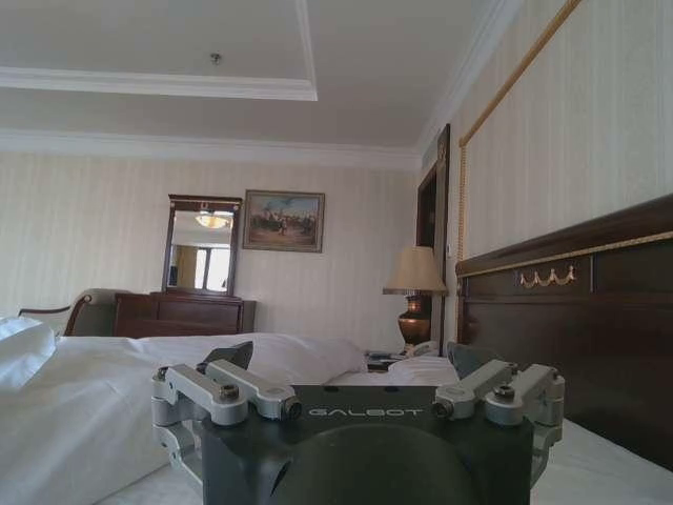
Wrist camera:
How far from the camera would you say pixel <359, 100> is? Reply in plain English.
It's about 3.17 meters away.

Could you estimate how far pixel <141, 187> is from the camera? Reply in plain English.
It's about 4.12 meters away.

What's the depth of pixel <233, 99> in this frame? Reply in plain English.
Roughly 3.25 meters.

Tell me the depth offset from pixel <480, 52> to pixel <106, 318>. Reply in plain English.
By about 1.33 meters.

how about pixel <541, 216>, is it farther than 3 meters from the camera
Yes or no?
No.

